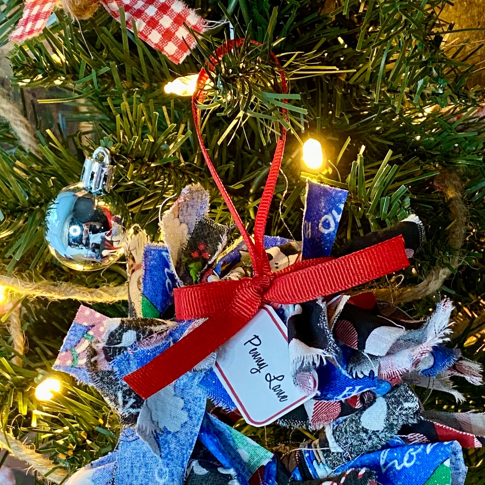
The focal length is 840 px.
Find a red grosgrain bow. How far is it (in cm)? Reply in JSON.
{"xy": [264, 280], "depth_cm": 26.4}
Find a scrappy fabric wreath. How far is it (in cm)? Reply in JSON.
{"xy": [331, 377], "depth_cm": 26.6}
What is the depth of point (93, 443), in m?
0.335
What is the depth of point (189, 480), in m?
0.276
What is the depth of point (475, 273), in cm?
38.8
